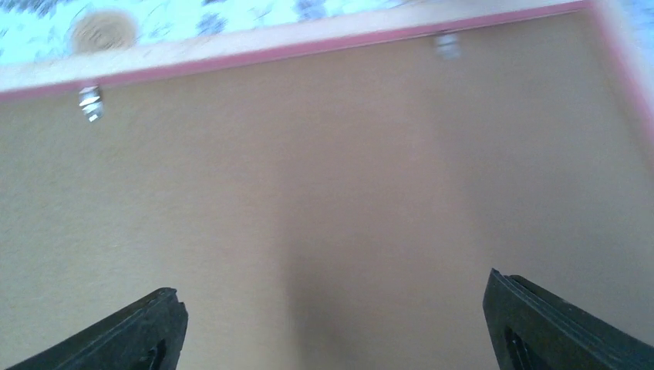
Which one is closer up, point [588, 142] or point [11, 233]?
Point [11, 233] is nearer.
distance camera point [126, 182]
That's 172 mm.
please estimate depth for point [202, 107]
That's 185 mm.
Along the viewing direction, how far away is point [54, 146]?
It's about 174 mm away.
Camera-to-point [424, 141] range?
About 188 mm from the camera.
